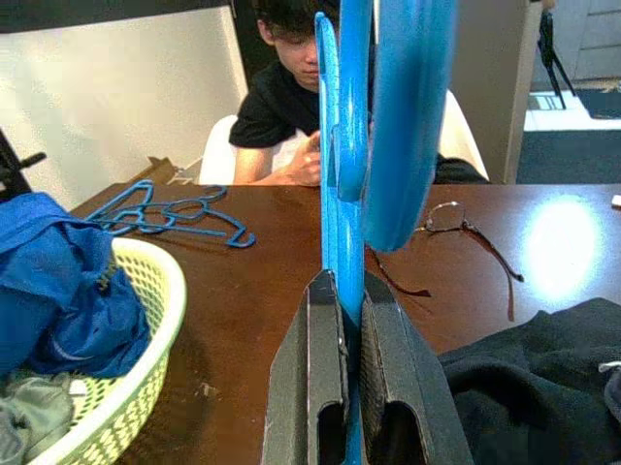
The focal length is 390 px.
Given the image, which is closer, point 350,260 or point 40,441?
point 350,260

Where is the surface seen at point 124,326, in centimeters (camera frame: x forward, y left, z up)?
(37.5, 16.9, -9.3)

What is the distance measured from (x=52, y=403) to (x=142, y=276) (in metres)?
0.13

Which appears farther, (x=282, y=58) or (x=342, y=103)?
(x=282, y=58)

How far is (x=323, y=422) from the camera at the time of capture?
0.216 ft

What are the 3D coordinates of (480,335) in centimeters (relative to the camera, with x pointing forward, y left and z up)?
(34.7, -15.7, -9.5)

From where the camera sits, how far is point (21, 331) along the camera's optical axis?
0.34m

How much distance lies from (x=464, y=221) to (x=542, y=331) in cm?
20.1

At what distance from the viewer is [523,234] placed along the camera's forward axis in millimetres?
453

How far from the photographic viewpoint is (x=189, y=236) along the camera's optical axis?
23.25 inches

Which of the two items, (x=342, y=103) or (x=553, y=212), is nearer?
(x=342, y=103)

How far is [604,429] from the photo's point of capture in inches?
7.75

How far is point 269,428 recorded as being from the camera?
0.211 ft

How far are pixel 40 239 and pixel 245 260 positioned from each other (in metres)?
0.23

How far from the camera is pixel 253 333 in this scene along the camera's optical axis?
1.296 ft

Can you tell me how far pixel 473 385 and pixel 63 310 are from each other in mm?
343

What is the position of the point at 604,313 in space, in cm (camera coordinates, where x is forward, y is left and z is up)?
(32.1, -24.9, -7.0)

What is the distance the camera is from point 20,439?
12.20 inches

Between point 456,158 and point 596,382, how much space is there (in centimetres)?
73.6

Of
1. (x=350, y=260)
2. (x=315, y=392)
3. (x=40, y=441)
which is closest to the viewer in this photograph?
(x=315, y=392)

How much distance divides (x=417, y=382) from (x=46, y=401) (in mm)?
382

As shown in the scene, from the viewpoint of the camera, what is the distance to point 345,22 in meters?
0.08

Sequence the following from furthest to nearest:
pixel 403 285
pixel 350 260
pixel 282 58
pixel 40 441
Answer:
pixel 282 58, pixel 403 285, pixel 40 441, pixel 350 260
